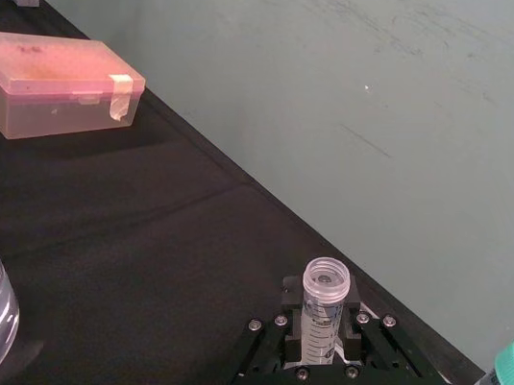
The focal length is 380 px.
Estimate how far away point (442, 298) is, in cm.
69.9
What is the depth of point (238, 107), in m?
0.842
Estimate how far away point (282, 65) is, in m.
0.762
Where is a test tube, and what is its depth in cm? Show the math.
Location: (326, 275)
Endpoints: (301, 310), (341, 312)
Size in pixels = √((341 − 301)² + (312 − 310)²) = 40 px
Physical size ≈ 1.5 cm
Depth = focal length × physical size ÷ size in pixels = 380 × 1.5 ÷ 40 = 14.2 cm
